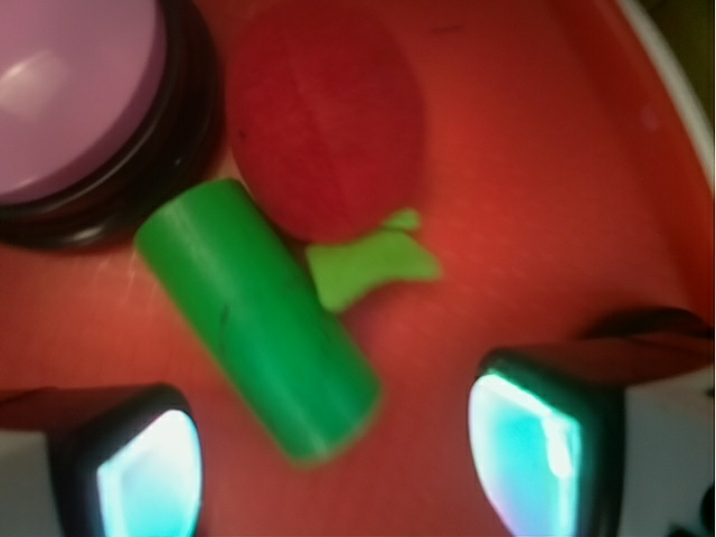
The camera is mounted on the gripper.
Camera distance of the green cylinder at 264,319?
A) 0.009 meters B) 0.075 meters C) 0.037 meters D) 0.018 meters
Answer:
B)
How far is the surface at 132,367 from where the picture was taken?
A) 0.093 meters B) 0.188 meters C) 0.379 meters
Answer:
A)
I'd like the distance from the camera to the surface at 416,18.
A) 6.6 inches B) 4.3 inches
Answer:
B)
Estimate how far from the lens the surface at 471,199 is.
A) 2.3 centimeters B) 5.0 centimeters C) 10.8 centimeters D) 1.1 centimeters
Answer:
C)
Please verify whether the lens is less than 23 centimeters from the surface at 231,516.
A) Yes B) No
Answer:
A)
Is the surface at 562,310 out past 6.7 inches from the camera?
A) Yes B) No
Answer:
B)
